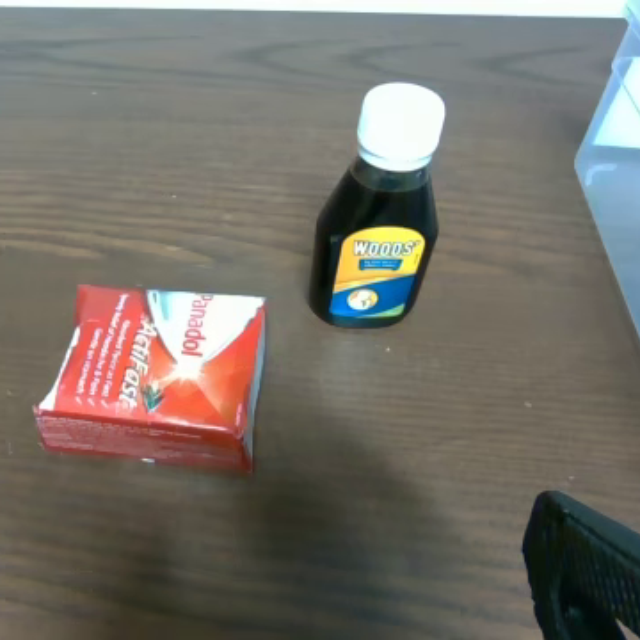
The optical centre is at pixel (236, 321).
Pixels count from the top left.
Where in 3D space is the bottle, relative to the camera? Use the camera axes x right, y down, z forward and give the answer in millimeters.
(57, -39, 235)

